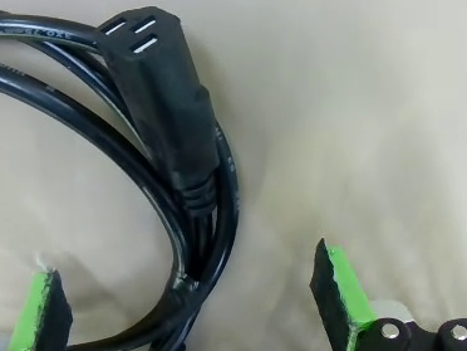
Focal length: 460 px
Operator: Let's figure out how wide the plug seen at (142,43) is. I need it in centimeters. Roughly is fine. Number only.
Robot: 2
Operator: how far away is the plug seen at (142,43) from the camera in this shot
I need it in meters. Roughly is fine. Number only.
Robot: 0.09
